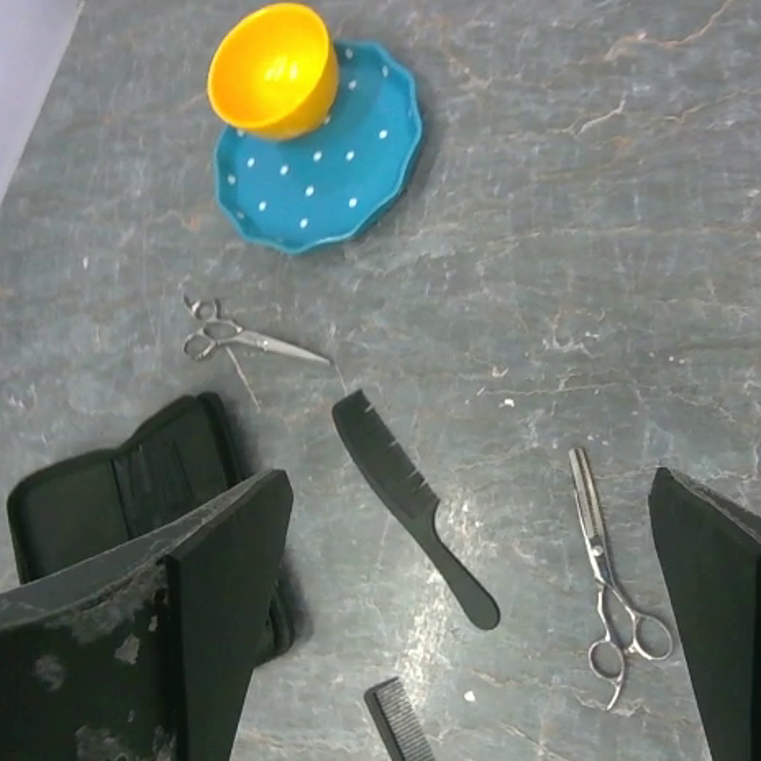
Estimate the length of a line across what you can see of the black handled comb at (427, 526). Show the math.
Real size ~ 20.6 cm
Edges: (339, 400), (497, 624)
Apparent size = sqrt((497 - 339)**2 + (624 - 400)**2) = 274 px
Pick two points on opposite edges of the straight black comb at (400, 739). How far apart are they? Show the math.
Real size ~ 2.8 cm
Edges: (386, 746), (422, 730)
Apparent size = sqrt((422 - 386)**2 + (746 - 730)**2) = 39 px
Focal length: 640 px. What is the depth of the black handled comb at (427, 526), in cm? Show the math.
Distance = focal length * real size / apparent size = 640 * 20.6 / 274 = 48.1 cm
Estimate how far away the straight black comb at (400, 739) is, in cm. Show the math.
Distance = focal length * real size / apparent size = 640 * 2.8 / 39 = 45.9 cm
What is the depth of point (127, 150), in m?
0.635
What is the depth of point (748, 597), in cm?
9.8
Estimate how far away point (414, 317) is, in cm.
50.4
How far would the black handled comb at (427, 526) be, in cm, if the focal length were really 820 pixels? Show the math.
Distance = focal length * real size / apparent size = 820 * 20.6 / 274 = 61.6 cm
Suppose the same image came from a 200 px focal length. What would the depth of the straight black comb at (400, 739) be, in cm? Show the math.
Distance = focal length * real size / apparent size = 200 * 2.8 / 39 = 14.4 cm
